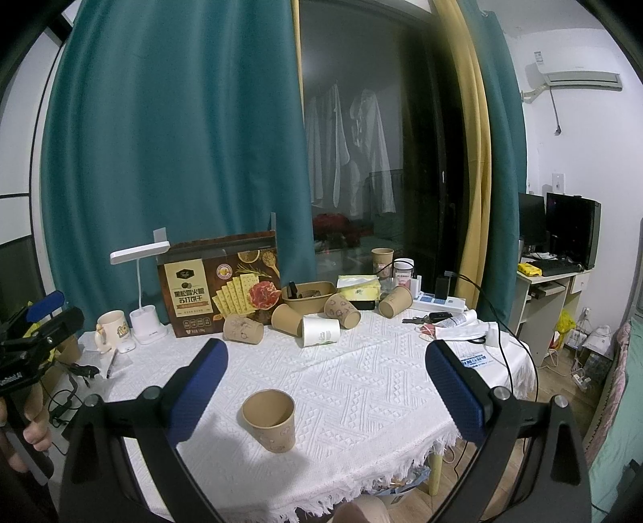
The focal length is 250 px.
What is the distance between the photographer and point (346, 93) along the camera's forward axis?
106.8 centimetres

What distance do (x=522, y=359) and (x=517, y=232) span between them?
710mm

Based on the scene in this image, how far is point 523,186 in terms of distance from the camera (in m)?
1.16

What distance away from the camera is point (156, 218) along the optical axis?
1.964 ft

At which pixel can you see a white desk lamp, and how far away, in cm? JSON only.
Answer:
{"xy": [140, 298], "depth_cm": 58.7}

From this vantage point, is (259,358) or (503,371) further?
(259,358)

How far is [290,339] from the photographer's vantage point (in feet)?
2.01

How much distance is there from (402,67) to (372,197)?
911mm

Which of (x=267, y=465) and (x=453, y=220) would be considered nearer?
(x=267, y=465)

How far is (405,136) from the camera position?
1.25m

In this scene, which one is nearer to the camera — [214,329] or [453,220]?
[214,329]

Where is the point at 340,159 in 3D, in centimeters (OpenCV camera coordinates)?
(7.3, -55.7, 116.5)

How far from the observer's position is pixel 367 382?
44.6cm

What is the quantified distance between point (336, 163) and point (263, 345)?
0.94 meters

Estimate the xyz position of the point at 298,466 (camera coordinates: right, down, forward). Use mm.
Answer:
(-40, 286, 272)

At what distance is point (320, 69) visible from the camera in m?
0.94

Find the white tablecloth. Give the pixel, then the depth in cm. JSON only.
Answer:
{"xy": [361, 386], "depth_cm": 43.6}

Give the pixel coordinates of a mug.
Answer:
(112, 325)

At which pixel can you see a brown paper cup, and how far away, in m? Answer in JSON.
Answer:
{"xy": [270, 421], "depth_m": 0.330}

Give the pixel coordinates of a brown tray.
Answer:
(308, 297)

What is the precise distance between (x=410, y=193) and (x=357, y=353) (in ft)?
3.57

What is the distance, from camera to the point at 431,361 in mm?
101

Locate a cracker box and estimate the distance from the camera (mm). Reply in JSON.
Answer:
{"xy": [218, 294], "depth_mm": 620}
